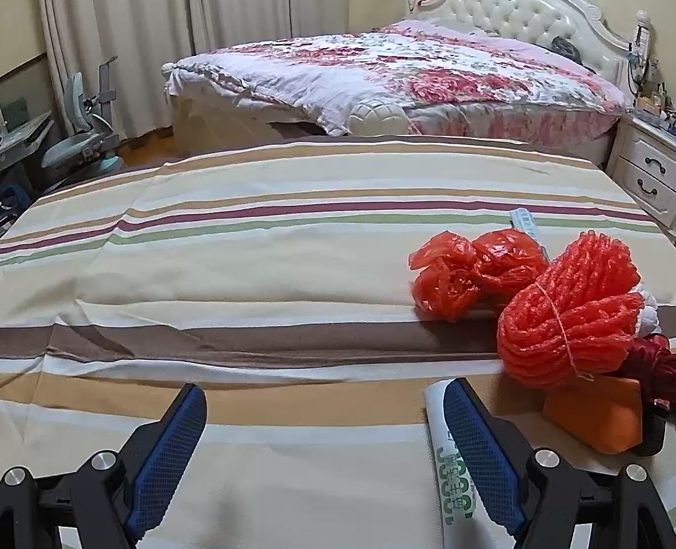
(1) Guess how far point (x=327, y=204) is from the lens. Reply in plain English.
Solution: Relative to the camera, point (x=327, y=204) sits at a depth of 27.4 centimeters.
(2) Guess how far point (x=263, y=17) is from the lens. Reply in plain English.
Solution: Relative to the camera, point (x=263, y=17) sits at a depth of 220.1 centimeters.
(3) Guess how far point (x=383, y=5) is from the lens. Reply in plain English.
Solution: Relative to the camera, point (x=383, y=5) sits at a depth of 245.8 centimeters.
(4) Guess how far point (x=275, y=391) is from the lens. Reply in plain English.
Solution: Relative to the camera, point (x=275, y=391) sits at a depth of 15.7 centimeters.
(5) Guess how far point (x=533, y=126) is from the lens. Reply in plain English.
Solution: Relative to the camera, point (x=533, y=126) sits at a depth of 78.3 centimeters.
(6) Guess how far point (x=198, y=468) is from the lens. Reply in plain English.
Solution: Relative to the camera, point (x=198, y=468) sits at a depth of 12.7 centimeters.
